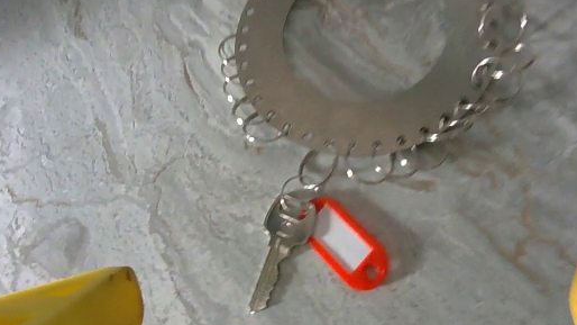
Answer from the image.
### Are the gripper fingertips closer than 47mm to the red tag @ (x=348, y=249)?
no

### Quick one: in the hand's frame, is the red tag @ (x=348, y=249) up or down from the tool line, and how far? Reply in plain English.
Move the gripper 61mm down.

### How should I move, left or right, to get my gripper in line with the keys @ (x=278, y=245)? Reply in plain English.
Left, no doubt.

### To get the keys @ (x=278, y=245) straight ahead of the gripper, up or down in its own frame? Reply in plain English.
Move the gripper down.

